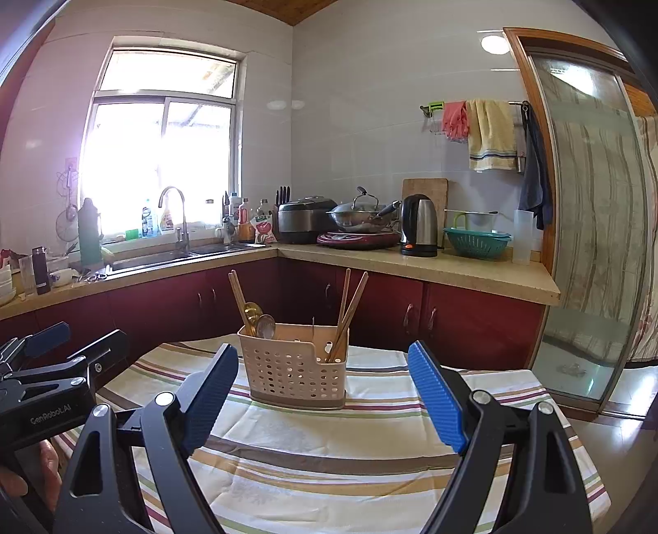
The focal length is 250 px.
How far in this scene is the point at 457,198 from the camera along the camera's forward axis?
3.520 feet

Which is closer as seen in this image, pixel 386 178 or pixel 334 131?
pixel 386 178

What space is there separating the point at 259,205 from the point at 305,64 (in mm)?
1356

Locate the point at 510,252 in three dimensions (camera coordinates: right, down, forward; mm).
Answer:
(798, -124, 841)

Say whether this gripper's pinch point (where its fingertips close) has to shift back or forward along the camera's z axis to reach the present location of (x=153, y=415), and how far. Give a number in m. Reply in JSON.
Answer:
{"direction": "back", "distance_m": 0.068}

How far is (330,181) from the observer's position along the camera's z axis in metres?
1.62

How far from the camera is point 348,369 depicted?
22.43 inches

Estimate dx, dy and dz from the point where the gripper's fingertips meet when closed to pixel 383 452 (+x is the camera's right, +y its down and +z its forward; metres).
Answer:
(0.094, 0.227, 0.186)

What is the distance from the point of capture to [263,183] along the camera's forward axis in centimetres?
171.6

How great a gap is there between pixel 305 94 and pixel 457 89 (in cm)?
120.5

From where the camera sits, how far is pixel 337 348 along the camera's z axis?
431 millimetres

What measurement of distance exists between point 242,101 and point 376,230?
1.42 m

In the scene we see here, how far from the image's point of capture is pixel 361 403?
0.43 meters

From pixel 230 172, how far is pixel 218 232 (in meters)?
0.51

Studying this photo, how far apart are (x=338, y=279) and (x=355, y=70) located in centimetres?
146.0

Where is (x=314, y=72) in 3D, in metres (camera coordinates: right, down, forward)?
(-0.055, -1.652, 1.478)

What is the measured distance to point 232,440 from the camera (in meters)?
0.34

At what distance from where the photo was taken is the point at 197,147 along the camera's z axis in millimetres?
1405

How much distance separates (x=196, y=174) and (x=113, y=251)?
750 millimetres

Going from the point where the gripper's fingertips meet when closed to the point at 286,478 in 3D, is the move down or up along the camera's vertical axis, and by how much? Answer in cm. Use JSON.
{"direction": "down", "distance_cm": 24.1}

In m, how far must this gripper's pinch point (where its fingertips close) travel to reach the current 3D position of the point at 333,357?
0.32

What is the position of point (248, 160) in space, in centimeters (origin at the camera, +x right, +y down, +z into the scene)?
(-52.1, -86.0, 159.5)

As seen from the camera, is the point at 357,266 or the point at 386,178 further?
the point at 386,178

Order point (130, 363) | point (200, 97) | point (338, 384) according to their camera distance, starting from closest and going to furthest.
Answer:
point (338, 384) → point (130, 363) → point (200, 97)

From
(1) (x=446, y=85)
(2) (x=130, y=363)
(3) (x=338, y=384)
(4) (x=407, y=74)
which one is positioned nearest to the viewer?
(3) (x=338, y=384)

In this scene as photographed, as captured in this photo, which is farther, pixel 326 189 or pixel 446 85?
pixel 326 189

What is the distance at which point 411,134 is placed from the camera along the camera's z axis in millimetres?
1150
